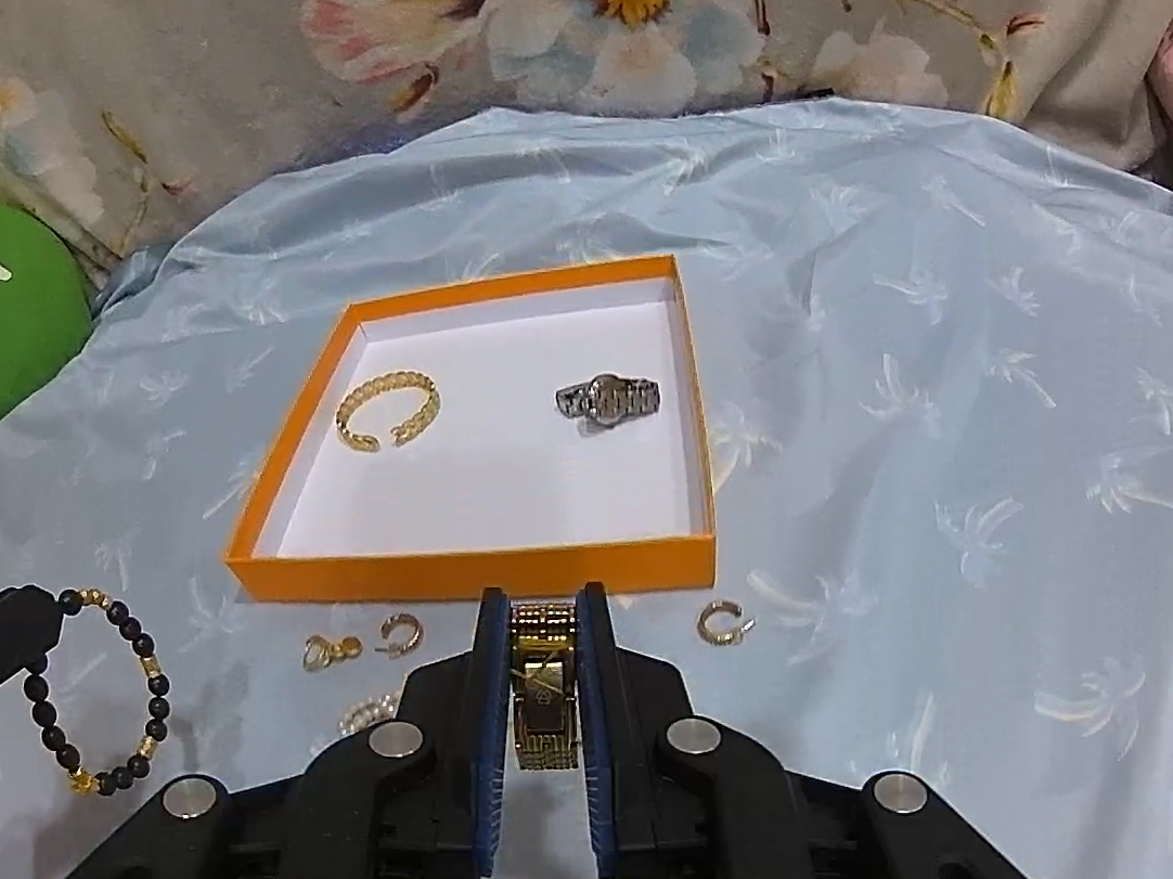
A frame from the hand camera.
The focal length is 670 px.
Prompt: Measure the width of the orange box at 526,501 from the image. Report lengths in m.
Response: 0.214 m

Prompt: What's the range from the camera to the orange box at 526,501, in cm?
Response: 30.2 cm

